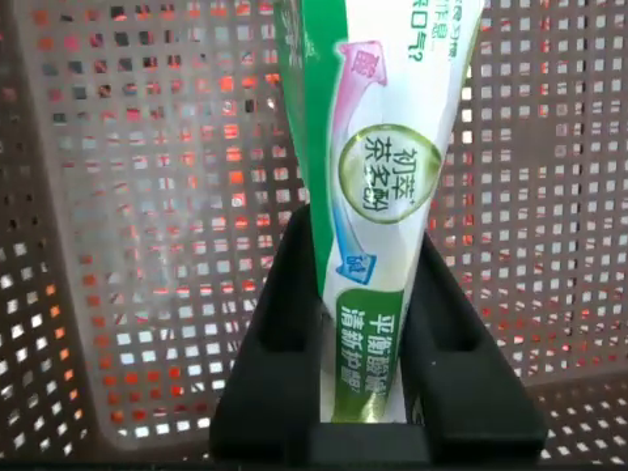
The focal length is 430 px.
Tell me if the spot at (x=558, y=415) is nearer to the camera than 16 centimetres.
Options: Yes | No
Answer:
No
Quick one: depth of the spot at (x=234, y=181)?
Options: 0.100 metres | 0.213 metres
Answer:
0.213 metres
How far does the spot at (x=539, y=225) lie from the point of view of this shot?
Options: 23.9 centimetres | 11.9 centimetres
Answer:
23.9 centimetres
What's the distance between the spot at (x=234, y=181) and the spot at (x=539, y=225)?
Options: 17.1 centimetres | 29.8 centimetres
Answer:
17.1 centimetres
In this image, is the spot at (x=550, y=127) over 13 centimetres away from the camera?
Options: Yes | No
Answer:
Yes
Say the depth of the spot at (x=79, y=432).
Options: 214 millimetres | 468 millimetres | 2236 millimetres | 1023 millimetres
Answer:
214 millimetres
